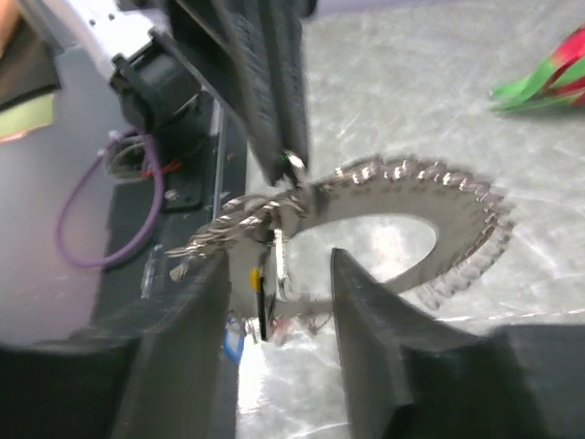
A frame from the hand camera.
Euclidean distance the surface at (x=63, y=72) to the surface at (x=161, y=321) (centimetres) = 71.0
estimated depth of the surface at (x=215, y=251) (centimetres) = 14.0
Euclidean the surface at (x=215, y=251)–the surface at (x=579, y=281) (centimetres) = 38.9
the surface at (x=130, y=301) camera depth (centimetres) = 42.3
